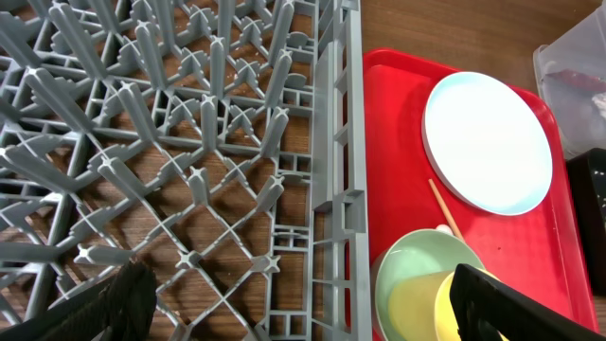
The spot at pixel (199, 39) has a depth from the camera of 318 mm.
The spot at pixel (261, 106) has a depth from the camera of 307 mm.
Of the two, the spot at pixel (252, 116) and the spot at pixel (554, 60), the farther is the spot at pixel (554, 60).
The range from the camera to the spot at pixel (375, 182) is 329 mm.
